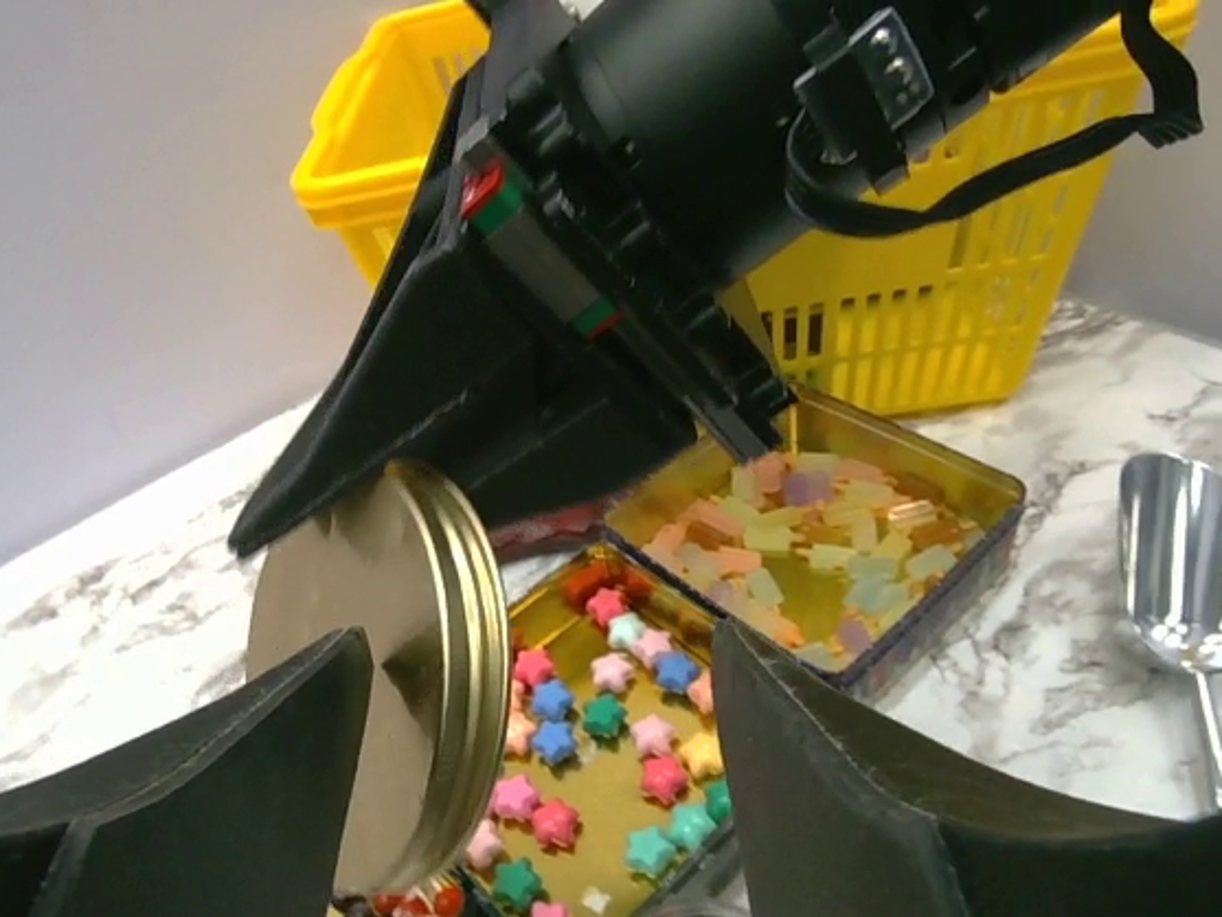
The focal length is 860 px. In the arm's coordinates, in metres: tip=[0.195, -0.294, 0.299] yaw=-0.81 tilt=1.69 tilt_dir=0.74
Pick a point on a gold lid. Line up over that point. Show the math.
Gold lid: at (395, 564)
Where the gripper would land: (528, 645)
Offset right in the picture ≈ -0.023 m
Offset up in the picture ≈ 0.014 m
Picture right, in the arm's axes = (cos(yaw), sin(yaw)) = (cos(-0.81), sin(-0.81)) = (0.689, -0.724)
Picture up, in the arm's axes = (-sin(yaw), cos(yaw)) = (0.724, 0.689)
Move = offset right · picture right + offset up · picture up = -0.023 · (0.689, -0.724) + 0.014 · (0.724, 0.689) = (-0.006, 0.026) m
Target = tip + move = (0.195, -0.294) + (-0.006, 0.026) = (0.189, -0.268) m
Length of the move = √((-0.006)² + 0.026²) = 0.027 m
Lined up before moving (within 0.02 m)? 0.027 ≥ 0.02, so no
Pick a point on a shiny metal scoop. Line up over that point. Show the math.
Shiny metal scoop: at (1185, 560)
Where the gripper would land: (528, 645)
Offset right in the picture ≈ 0.273 m
Offset up in the picture ≈ 0.203 m
Picture right, in the arm's axes = (cos(yaw), sin(yaw)) = (cos(-0.81), sin(-0.81)) = (0.689, -0.724)
Picture up, in the arm's axes = (-sin(yaw), cos(yaw)) = (0.724, 0.689)
Move = offset right · picture right + offset up · picture up = 0.273 · (0.689, -0.724) + 0.203 · (0.724, 0.689) = (0.335, -0.058) m
Target = tip + move = (0.195, -0.294) + (0.335, -0.058) = (0.530, -0.352) m
Length of the move = √(0.335² + (-0.058)²) = 0.340 m
Lined up before moving (within 0.02 m)? 0.340 ≥ 0.02, so no
